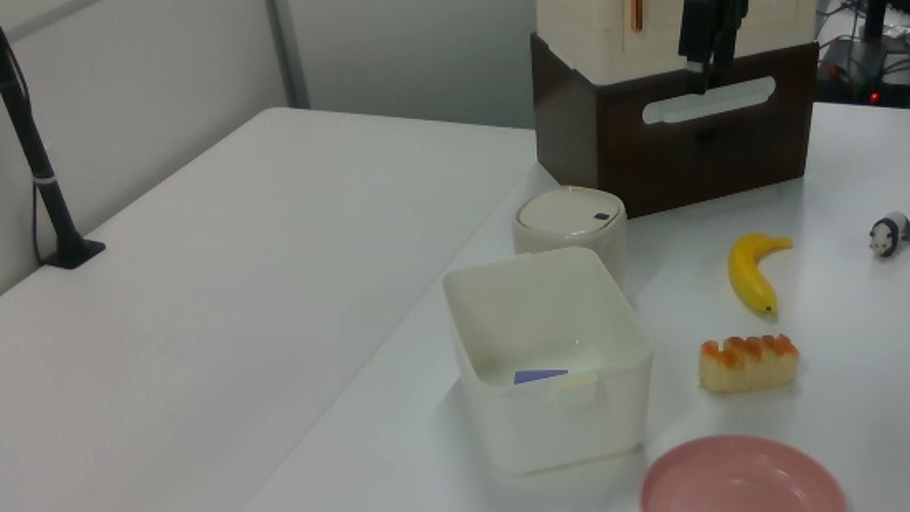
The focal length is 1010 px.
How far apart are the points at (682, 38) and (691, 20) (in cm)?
1.9
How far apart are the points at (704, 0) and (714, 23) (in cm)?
5.3
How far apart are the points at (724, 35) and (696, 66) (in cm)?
9.4
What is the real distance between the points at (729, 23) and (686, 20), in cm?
12.1
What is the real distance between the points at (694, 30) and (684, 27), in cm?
1.1
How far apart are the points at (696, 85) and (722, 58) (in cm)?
10.0
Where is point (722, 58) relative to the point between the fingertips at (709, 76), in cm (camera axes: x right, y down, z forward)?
2.0, -2.8, 2.8
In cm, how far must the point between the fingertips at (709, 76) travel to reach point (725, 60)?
4.4
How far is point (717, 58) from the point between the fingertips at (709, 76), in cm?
4.5
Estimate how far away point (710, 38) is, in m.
1.011
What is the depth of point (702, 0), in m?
0.974
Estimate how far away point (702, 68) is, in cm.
102.9
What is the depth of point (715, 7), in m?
1.003
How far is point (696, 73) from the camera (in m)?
1.028
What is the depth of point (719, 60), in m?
1.114
